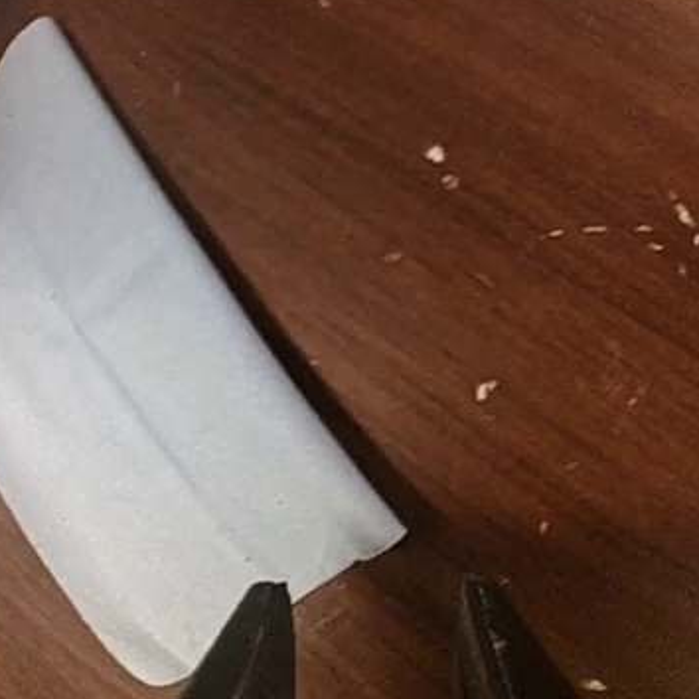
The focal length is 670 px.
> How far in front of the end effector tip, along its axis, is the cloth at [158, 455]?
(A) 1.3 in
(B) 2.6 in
(A)
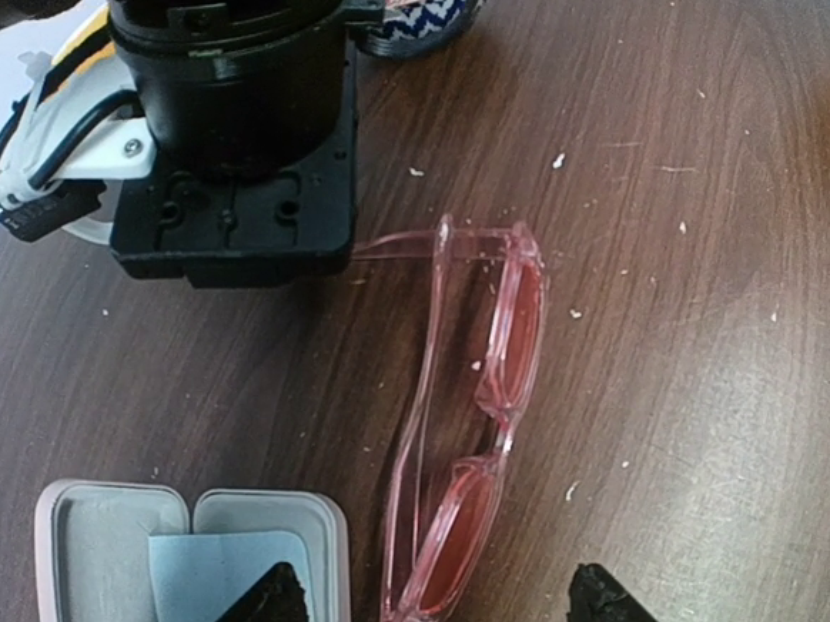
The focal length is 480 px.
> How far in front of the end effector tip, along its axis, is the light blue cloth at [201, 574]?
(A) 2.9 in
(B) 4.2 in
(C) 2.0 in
(C)
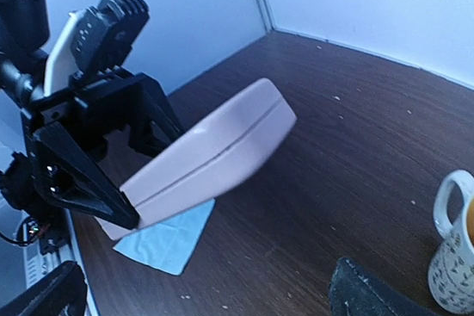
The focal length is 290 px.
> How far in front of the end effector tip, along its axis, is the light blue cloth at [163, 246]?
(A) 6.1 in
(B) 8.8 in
(B)
